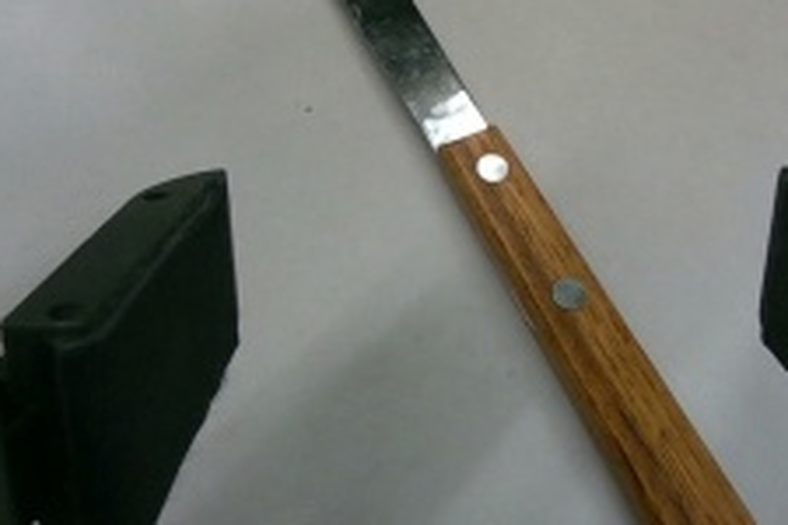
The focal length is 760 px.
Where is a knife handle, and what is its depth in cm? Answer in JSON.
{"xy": [695, 519], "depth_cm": 11.8}
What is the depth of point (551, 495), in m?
0.127
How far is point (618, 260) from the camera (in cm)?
15.0
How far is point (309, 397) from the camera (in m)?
0.130
